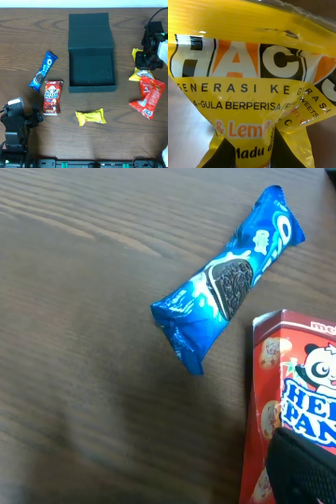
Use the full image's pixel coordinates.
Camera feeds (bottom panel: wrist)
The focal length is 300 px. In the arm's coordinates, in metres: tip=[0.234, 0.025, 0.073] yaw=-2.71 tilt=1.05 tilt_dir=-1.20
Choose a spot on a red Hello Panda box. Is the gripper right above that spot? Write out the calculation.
Red Hello Panda box: at (319, 412)
Where the gripper would land: (108, 483)
Offset right in the picture ≈ 0.103 m
Offset up in the picture ≈ 0.028 m
Picture right, in the arm's axes = (cos(yaw), sin(yaw)) = (cos(-2.71), sin(-2.71)) = (-0.908, -0.418)
Picture up, in the arm's axes = (-sin(yaw), cos(yaw)) = (0.418, -0.908)
Move = offset right · picture right + offset up · picture up = 0.103 · (-0.908, -0.418) + 0.028 · (0.418, -0.908) = (-0.082, -0.068) m
New position = tip + move = (0.234, 0.025) + (-0.082, -0.068) = (0.152, -0.043) m
Distance to move = √((-0.082)² + (-0.068)²) = 0.107 m
Lined up (within 0.02 m)? 0.107 ≥ 0.02, so no
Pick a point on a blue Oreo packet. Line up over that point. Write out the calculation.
Blue Oreo packet: at (227, 274)
Where the gripper would land: (108, 483)
Offset right in the picture ≈ 0.071 m
Offset up in the picture ≈ 0.120 m
Picture right, in the arm's axes = (cos(yaw), sin(yaw)) = (cos(-2.71), sin(-2.71)) = (-0.908, -0.418)
Picture up, in the arm's axes = (-sin(yaw), cos(yaw)) = (0.418, -0.908)
Move = offset right · picture right + offset up · picture up = 0.071 · (-0.908, -0.418) + 0.120 · (0.418, -0.908) = (-0.014, -0.139) m
New position = tip + move = (0.234, 0.025) + (-0.014, -0.139) = (0.220, -0.114) m
Distance to move = √((-0.014)² + (-0.139)²) = 0.140 m
Lined up before the move (within 0.02 m)? 0.140 ≥ 0.02, so no
